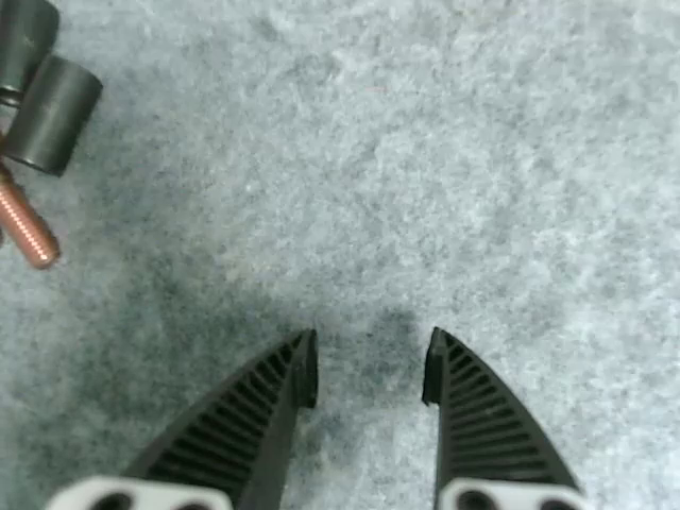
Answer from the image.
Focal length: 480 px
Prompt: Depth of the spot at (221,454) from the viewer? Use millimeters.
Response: 83

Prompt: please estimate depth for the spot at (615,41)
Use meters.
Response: 0.141

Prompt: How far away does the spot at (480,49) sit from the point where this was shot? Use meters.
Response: 0.144

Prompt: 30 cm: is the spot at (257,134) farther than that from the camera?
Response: No

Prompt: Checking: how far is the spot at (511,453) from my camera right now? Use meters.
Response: 0.084

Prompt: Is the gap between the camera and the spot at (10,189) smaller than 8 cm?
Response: No

